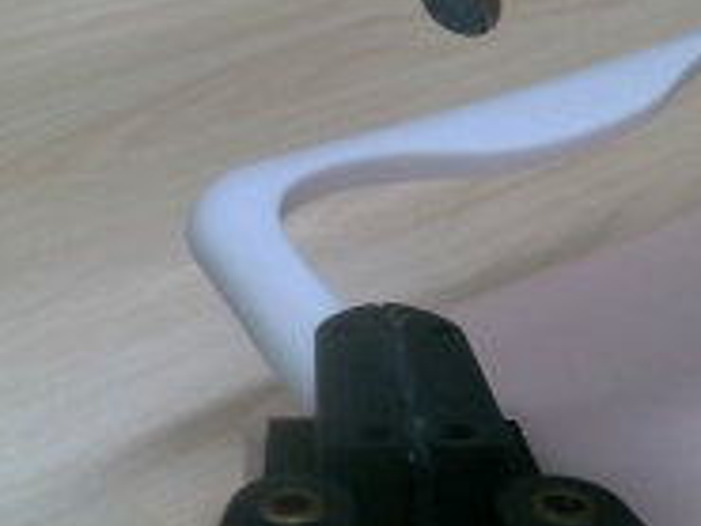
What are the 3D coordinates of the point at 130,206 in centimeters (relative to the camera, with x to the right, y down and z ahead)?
(-10.0, -2.5, 37.0)

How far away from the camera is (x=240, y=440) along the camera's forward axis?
351 mm

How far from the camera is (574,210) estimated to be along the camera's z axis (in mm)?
445

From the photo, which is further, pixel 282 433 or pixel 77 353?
pixel 77 353

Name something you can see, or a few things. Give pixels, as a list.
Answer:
- white carry handle [297,187]

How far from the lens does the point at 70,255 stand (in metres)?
0.354

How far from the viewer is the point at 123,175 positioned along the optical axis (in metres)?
0.373

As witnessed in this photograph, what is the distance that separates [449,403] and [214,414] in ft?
0.912

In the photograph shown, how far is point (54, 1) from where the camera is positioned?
0.390 meters

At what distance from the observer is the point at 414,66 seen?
442 millimetres

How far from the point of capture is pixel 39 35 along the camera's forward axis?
0.382 metres

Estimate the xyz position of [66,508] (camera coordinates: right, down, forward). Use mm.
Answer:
(-115, 100, 320)

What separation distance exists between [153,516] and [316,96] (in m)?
0.217

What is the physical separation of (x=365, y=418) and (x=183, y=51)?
1.148ft

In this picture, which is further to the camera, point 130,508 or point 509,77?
point 509,77

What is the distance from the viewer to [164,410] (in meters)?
0.345

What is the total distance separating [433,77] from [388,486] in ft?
1.262

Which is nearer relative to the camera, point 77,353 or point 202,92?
point 77,353
